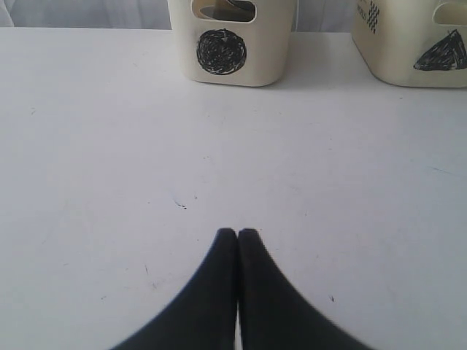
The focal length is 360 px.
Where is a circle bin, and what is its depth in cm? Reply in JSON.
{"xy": [232, 41], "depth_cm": 45.2}
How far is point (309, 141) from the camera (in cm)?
41.1
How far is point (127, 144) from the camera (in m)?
0.401
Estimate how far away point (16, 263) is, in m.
0.277
